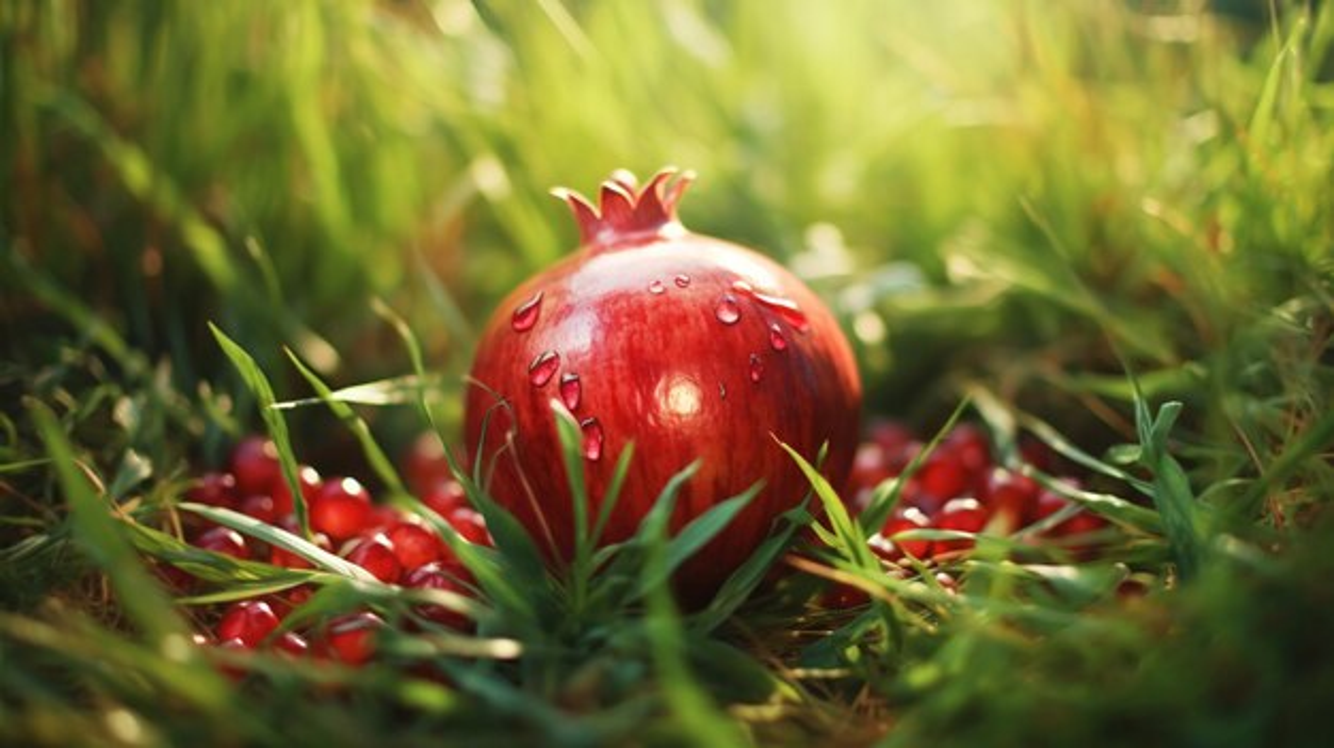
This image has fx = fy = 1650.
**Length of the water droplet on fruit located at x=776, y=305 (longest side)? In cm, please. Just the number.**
2.0

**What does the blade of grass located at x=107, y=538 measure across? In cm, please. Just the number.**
0.8

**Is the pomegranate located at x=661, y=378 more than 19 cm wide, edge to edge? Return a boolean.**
false

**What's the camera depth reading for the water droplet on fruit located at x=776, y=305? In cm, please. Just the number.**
38.4

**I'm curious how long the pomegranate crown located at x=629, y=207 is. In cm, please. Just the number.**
3.1

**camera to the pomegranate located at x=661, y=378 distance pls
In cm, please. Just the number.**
36.8

